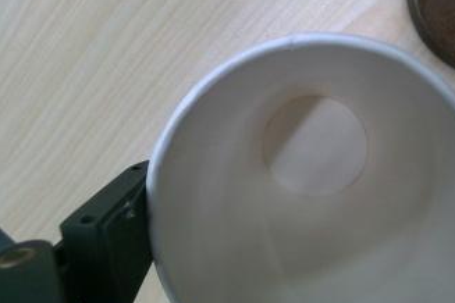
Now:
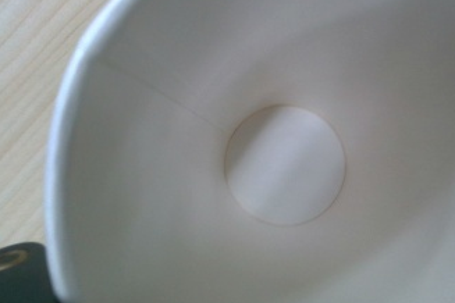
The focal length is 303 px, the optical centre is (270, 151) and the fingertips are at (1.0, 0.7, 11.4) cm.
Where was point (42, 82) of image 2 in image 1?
[123, 102]
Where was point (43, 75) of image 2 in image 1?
[123, 96]
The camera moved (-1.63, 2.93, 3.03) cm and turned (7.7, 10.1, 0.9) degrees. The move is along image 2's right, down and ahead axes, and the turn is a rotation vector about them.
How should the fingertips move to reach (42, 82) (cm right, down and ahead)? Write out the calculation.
Same point in image 1: (123, 102)
Lens distortion: small
Corrected for the turn = (123, 102) rotated by (-7.7, -10.1, -0.9) degrees = (52, 143)
Parallax in y = 143 - 82 = 61 px
Pixels from centre = 143 - 151 = -8 px
Depth = (focal length * move down - pixels from centre * move ahead) / parallax = (303 * 2.93 - (-8) * 3.03) / 61 = (887.79 - (-24.24)) / 61 = 912.03 / 61 = 15.0 cm
Right of the camera = (x - centre x) * depth / focal length = (42 - 270) * 15.0 / 303 = -11.3 cm
Down from the camera = (y - centre y) * depth / focal length = (82 - 151) * 15.0 / 303 = -3.4 cm
From the fingertips = (right, down, depth) - fingertips = (-11.3, -3.4, 15.0) - (1.0, 0.7, 11.4) = (-12.3, -4.1, 3.6) cm
Between the fingers? no
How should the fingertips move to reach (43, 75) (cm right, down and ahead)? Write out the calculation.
Same point in image 1: (123, 96)
Lens distortion: small
Corrected for the turn = (123, 96) rotated by (-7.7, -10.1, -0.9) degrees = (52, 137)
Parallax in y = 137 - 75 = 62 px
Pixels from centre = 137 - 151 = -14 px
Depth = (focal length * move down - pixels from centre * move ahead) / parallax = (303 * 2.93 - (-14) * 3.03) / 62 = (887.79 - (-42.42)) / 62 = 930.21 / 62 = 15.0 cm
Right of the camera = (x - centre x) * depth / focal length = (43 - 270) * 15.0 / 303 = -11.2 cm
Down from the camera = (y - centre y) * depth / focal length = (75 - 151) * 15.0 / 303 = -3.8 cm
From the fingertips = (right, down, depth) - fingertips = (-11.2, -3.8, 15.0) - (1.0, 0.7, 11.4) = (-12.2, -4.5, 3.6) cm
Between the fingers? no
